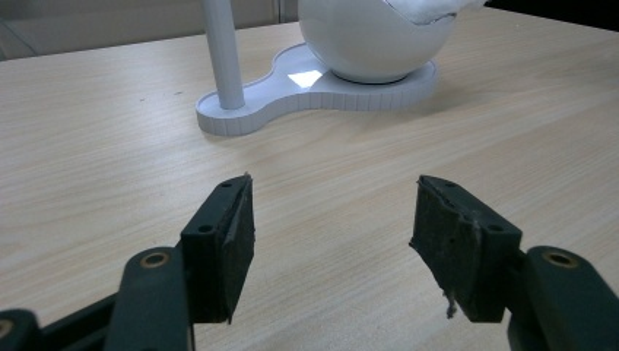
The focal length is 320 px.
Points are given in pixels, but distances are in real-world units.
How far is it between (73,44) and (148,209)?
1454 millimetres

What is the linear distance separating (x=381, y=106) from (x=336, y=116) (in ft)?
0.134

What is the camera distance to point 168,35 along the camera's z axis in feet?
4.488

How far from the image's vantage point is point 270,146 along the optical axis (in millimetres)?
226

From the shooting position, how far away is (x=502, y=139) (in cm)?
23.6

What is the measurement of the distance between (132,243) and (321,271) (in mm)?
94

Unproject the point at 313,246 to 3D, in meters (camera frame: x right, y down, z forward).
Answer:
(0.002, 0.035, 0.155)

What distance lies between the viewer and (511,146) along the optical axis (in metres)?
0.227

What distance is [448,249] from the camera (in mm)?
82

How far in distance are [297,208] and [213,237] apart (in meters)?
0.109

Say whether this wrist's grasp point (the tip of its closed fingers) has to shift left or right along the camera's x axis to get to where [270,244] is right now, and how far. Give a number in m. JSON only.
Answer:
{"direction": "left", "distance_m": 0.029}

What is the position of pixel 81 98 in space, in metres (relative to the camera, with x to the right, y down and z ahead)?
(-0.210, -0.071, 0.289)

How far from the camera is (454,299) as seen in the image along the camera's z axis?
0.079m

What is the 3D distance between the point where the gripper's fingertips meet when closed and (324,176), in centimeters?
8.7

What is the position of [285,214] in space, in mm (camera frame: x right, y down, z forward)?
(-13, 21, 173)

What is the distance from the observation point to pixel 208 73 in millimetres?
339

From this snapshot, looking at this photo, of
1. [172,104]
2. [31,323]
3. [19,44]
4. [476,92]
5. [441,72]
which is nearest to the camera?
[31,323]

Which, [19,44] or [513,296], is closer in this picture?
[513,296]

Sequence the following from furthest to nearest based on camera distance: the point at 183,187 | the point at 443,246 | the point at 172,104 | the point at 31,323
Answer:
1. the point at 172,104
2. the point at 183,187
3. the point at 443,246
4. the point at 31,323

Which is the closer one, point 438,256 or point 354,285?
point 438,256

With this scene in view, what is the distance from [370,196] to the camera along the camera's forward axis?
185 millimetres

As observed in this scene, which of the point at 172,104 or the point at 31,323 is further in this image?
the point at 172,104

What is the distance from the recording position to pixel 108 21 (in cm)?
124.2

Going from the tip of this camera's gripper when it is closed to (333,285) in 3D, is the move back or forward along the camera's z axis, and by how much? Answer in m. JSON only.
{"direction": "forward", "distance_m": 0.024}

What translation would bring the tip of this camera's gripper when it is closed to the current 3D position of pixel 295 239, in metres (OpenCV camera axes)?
(-0.017, 0.024, 0.046)

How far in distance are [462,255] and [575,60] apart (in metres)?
0.444

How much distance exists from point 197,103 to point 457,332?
0.747 ft
